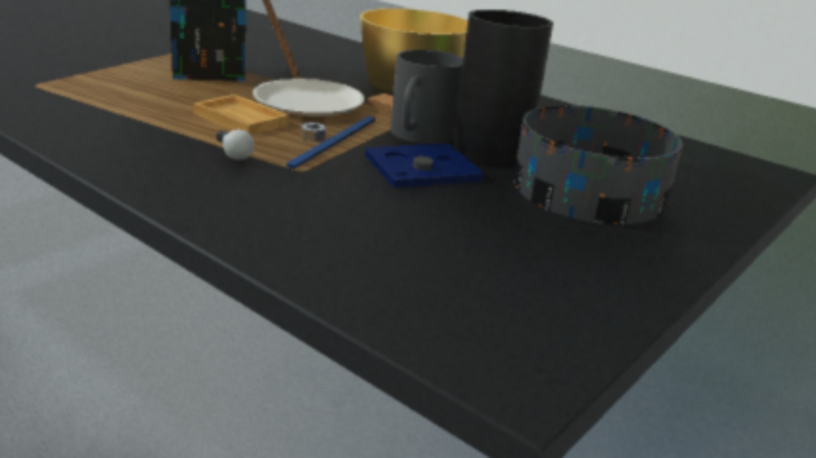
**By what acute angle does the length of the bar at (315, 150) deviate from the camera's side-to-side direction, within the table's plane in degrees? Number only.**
66

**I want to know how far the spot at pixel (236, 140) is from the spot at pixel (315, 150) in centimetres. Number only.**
9.3

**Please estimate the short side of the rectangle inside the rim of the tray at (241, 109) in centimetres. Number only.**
5.4

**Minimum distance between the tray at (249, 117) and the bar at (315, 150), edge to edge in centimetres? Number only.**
6.8

